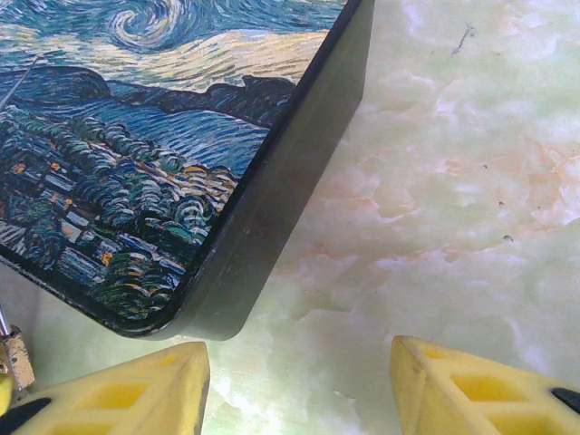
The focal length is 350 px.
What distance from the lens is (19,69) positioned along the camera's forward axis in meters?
0.14

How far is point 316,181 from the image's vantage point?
19.5cm

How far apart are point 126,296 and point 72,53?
0.10m

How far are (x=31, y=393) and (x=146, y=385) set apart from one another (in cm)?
15.7

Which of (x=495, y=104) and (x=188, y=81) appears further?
(x=495, y=104)

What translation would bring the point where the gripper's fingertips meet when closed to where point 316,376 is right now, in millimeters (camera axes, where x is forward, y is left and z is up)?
(72, -10, -38)

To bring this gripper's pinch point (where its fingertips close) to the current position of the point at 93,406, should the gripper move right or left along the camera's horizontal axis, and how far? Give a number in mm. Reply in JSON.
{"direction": "left", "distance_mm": 40}

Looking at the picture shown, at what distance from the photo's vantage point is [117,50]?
0.14 m

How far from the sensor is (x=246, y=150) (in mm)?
112

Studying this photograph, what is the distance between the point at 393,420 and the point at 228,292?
0.311 feet

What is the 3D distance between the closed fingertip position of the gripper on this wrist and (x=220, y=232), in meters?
0.04

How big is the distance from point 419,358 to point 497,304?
11.5cm

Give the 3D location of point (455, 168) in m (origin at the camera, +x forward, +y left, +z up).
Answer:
(0.195, -0.090, 0.028)

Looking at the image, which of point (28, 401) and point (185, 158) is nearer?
point (28, 401)

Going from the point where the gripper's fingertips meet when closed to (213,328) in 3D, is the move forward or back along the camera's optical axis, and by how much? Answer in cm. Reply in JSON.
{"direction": "forward", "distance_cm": 4.4}

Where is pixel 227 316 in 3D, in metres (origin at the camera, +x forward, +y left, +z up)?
(0.147, 0.027, -0.041)

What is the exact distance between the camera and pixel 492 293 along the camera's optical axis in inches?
6.68

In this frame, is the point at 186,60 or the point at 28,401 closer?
the point at 28,401

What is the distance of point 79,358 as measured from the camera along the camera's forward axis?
179 millimetres

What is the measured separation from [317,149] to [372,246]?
0.190ft

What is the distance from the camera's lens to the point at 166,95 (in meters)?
0.12

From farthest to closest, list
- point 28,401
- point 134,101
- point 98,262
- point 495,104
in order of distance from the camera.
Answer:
point 495,104, point 134,101, point 98,262, point 28,401

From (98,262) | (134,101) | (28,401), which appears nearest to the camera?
(28,401)

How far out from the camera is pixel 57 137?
0.12 meters

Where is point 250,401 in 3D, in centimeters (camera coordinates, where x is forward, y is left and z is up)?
(16.4, 2.0, -8.5)

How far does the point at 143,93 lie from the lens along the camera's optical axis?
0.12m

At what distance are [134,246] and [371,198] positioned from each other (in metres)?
0.13
